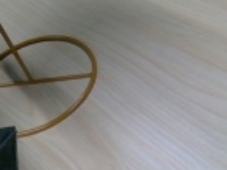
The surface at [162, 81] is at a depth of 36.3 centimeters.
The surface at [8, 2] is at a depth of 56.1 centimeters.
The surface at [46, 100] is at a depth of 38.4 centimeters.
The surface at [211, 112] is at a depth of 32.2 centimeters.
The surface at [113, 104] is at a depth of 35.7 centimeters.
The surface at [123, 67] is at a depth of 39.2 centimeters.
